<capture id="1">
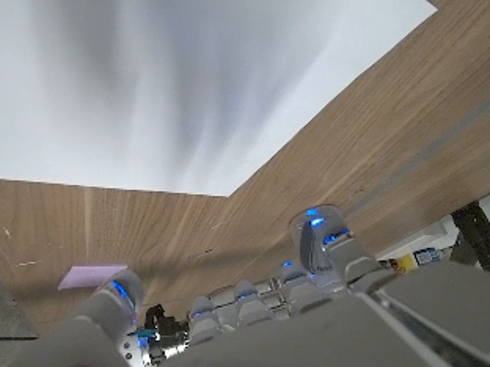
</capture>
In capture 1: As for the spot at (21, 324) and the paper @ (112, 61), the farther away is the spot at (21, 324).
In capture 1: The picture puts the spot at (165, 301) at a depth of seventy-one centimetres.
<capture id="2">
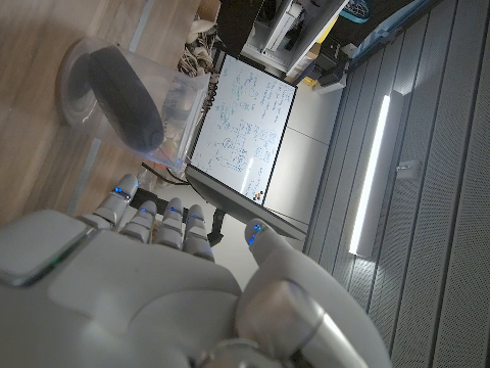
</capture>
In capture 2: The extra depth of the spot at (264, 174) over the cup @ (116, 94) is two hundred seven centimetres.
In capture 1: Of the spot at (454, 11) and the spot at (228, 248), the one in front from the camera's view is the spot at (454, 11).
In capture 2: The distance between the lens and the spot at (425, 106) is one hundred eighty-one centimetres.
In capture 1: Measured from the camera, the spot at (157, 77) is twenty-one centimetres away.
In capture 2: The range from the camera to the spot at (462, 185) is one hundred forty-four centimetres.
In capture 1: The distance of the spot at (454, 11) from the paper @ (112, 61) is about twenty-one centimetres.
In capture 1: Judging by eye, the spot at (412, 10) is twenty-four centimetres from the camera.
